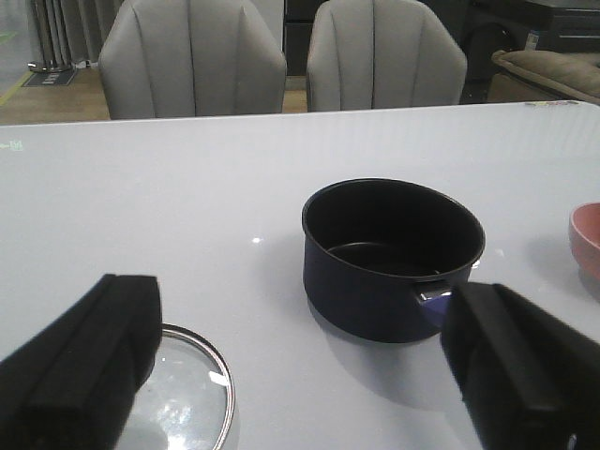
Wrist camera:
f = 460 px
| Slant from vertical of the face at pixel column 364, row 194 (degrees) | 3 degrees |
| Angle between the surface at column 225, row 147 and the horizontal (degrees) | 0 degrees |
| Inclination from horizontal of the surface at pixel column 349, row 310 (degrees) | 84 degrees |
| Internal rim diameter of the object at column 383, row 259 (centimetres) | 15 centimeters |
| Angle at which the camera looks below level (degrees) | 34 degrees |
